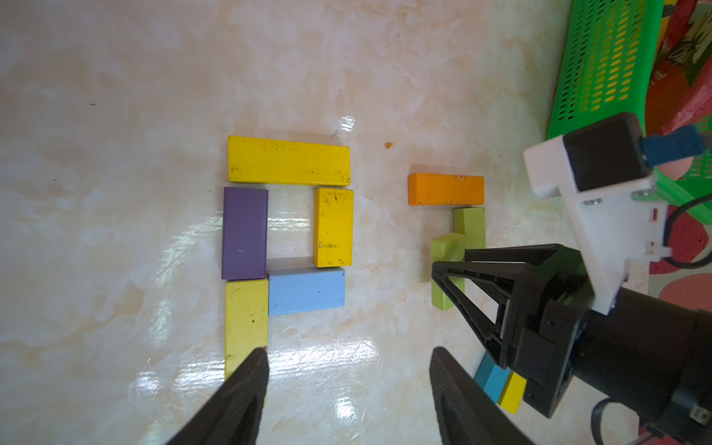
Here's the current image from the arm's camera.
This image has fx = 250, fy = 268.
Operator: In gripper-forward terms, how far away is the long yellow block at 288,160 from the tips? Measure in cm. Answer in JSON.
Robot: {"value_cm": 12.1}
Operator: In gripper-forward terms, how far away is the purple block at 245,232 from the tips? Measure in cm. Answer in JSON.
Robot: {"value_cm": 9.0}
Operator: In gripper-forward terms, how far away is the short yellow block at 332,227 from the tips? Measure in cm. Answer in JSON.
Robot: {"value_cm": 11.3}
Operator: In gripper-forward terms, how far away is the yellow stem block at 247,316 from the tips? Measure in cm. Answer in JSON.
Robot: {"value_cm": 6.7}
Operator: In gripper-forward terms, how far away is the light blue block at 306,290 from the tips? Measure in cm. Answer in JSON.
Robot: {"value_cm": 8.6}
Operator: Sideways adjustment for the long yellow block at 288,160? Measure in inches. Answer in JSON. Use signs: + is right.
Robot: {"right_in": -1.9}
